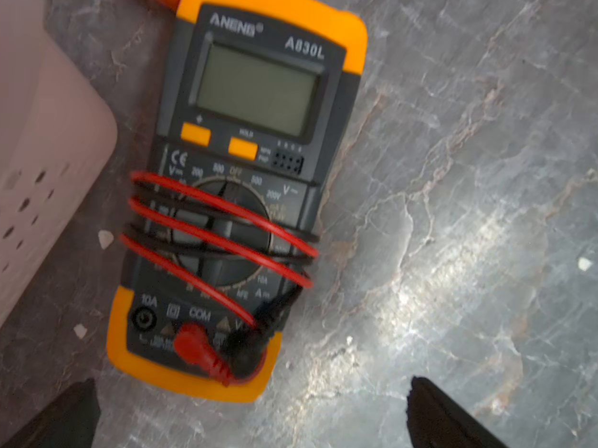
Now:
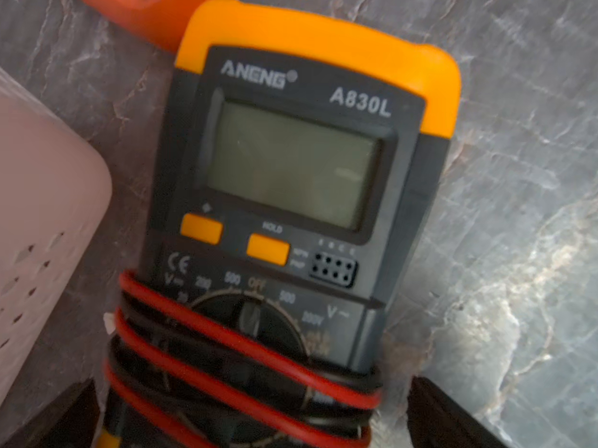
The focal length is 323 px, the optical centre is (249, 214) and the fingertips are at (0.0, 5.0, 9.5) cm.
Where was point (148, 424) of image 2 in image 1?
[156, 276]
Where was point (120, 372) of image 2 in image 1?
[138, 236]
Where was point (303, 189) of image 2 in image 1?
[266, 108]
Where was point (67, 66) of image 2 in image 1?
[68, 16]
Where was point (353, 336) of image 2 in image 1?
[300, 206]
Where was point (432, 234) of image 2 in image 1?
[359, 159]
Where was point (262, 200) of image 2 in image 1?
[237, 116]
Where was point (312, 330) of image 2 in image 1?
[273, 203]
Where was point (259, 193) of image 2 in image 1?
[236, 110]
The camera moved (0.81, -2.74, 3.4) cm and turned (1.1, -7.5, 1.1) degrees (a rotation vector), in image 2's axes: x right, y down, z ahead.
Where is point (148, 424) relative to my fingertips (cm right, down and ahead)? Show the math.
Match in image 1: (156, 276)
Lens distortion: small
With the camera's turn undone = (156, 276) rotated by (-1.1, 7.5, -1.1) degrees = (201, 282)
Shift in y = 282 − 424 = -142 px
Pixels from centre = 282 − 214 = 68 px
Depth = (focal length × move down − pixels from centre × move ahead) / shift = (323 × (-2.74) − 68 × 3.4) / (-142) = (-885.02 − 231.2) / (-142) = -1116.22 / (-142) = 7.9 cm
Right of the camera ≈ -2.5 cm
Down from the camera ≈ 4.8 cm
From the fingertips = (right, down, depth) − fingertips = (-2.5, 4.8, 7.9) − (0.0, 5.0, 9.5) = (-2.5, -0.2, -1.6) cm
Between the fingers? maybe
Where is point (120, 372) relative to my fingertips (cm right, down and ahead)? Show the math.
Match in image 1: (138, 236)
Lens distortion: small
With the camera's turn undone = (138, 236) rotated by (-1.1, 7.5, -1.1) degrees = (184, 243)
Shift in y = 243 − 372 = -129 px
Pixels from centre = 243 − 214 = 29 px
Depth = (focal length × move down − pixels from centre × move ahead) / shift = (323 × (-2.74) − 29 × 3.4) / (-129) = (-885.02 − 98.6) / (-129) = -983.62 / (-129) = 7.6 cm
Right of the camera ≈ -3.1 cm
Down from the camera ≈ 3.5 cm
From the fingertips = (right, down, depth) − fingertips = (-3.1, 3.5, 7.6) − (0.0, 5.0, 9.5) = (-3.1, -1.5, -1.9) cm
Between the fingers? no
